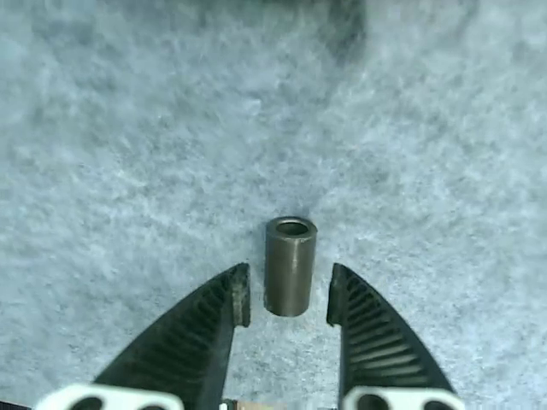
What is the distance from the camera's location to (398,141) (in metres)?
0.12

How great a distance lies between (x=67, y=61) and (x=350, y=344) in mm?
114

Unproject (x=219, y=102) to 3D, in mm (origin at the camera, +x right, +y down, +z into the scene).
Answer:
(-20, -32, 120)

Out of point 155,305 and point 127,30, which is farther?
point 155,305

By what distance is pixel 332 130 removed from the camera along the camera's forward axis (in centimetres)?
12.2

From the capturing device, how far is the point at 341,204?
5.28 inches

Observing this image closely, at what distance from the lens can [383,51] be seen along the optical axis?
0.11 metres

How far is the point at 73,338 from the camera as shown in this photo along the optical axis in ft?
0.56

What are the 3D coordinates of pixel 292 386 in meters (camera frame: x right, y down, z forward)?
(0.004, 0.083, 0.176)

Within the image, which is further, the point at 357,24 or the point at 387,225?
the point at 387,225

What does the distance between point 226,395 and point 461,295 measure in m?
0.11

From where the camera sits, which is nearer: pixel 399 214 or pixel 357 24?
pixel 357 24

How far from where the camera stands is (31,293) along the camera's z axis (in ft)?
0.53

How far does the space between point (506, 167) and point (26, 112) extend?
0.15 m

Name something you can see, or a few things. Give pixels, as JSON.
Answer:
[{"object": "dark grey sleeve", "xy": [290, 266]}]

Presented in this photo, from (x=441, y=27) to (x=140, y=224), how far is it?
0.385 ft

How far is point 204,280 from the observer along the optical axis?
0.15 m

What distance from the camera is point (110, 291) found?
0.521ft
